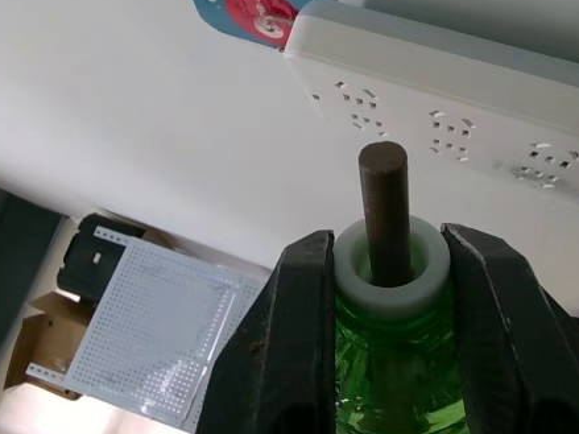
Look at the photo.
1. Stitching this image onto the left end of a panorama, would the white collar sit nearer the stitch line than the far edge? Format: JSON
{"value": "yes"}
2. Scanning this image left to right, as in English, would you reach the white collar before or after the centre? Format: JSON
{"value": "after"}
